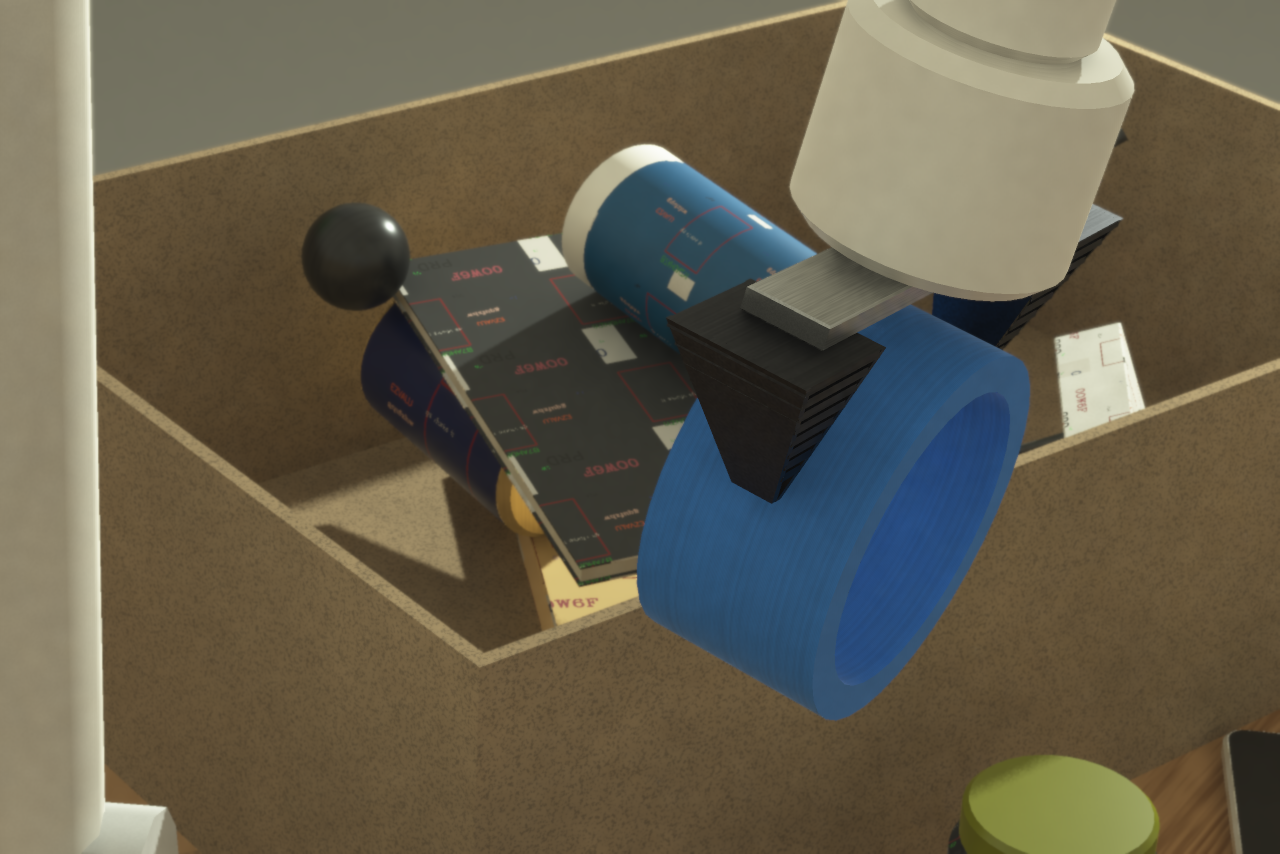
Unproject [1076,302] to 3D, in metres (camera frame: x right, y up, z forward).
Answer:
(0.224, 0.064, 1.511)

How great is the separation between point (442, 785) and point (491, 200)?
0.479m

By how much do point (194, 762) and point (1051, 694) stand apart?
1.058 feet

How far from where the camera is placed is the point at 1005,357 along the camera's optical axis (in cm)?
66.8

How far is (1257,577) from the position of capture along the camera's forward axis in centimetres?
117.7

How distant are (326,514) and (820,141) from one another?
720 millimetres

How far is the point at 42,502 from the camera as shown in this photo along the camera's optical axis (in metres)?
0.801

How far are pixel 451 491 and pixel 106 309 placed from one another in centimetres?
18.8

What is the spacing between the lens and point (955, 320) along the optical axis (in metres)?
0.714

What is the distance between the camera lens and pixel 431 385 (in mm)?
1264

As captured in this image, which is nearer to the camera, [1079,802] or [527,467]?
[1079,802]

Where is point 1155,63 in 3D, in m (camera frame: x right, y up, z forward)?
(0.250, 0.176, 1.427)

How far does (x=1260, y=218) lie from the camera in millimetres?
1400

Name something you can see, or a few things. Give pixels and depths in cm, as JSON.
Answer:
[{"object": "ball", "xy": [355, 256], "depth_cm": 124.1}]

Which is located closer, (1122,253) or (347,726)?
(347,726)

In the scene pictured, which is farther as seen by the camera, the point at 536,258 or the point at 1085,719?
the point at 536,258

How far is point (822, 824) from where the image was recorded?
1.056 metres

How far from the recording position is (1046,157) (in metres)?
0.618
